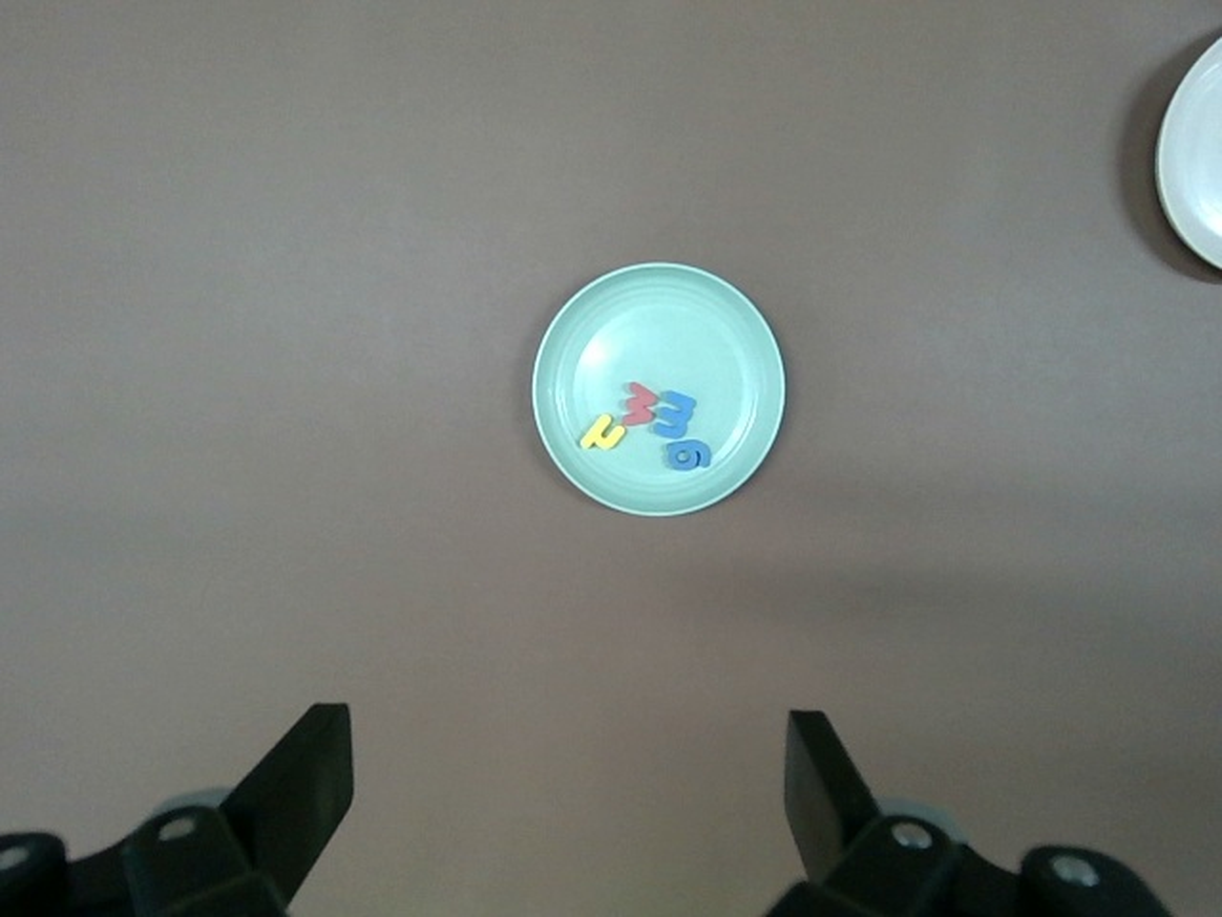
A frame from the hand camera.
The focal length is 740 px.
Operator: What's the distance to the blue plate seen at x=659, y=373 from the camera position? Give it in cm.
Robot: 60.6 cm
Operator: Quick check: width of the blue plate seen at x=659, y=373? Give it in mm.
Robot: 199 mm
